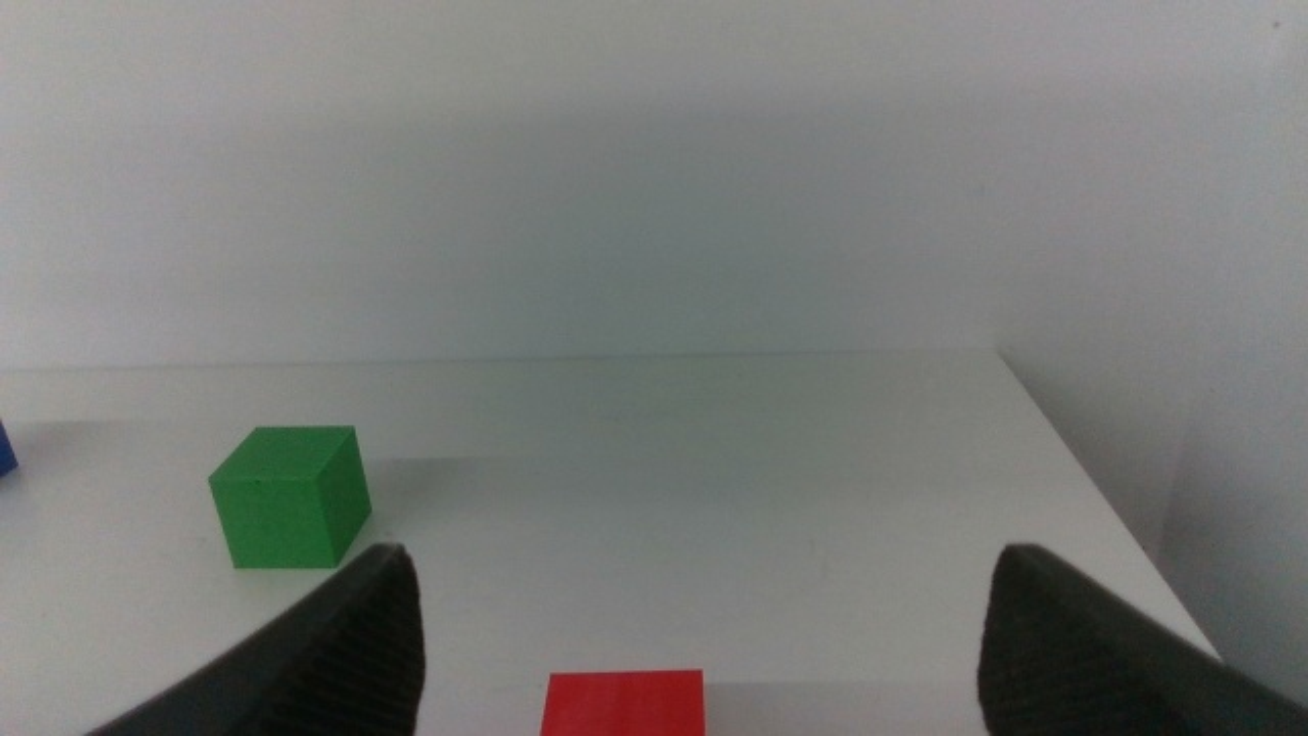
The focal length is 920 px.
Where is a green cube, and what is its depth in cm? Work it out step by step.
Position in the image: (291, 493)
Endpoints: (216, 501), (369, 496)
Span in pixels = √((369 - 216)² + (501 - 496)²) = 153 px
Actual span ≈ 7.1 cm
Distance = focal length × actual span / span in pixels = 920 × 7.1 / 153 = 42.7 cm
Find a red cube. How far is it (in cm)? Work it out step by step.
Position in the image: (622, 702)
Endpoints: (546, 702), (704, 702)
Span in pixels = 704 - 546 = 158 px
Actual span ≈ 4.9 cm
Distance = focal length × actual span / span in pixels = 920 × 4.9 / 158 = 28.5 cm
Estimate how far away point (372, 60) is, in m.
0.562
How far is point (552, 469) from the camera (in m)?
0.507
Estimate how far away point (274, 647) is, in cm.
8.7
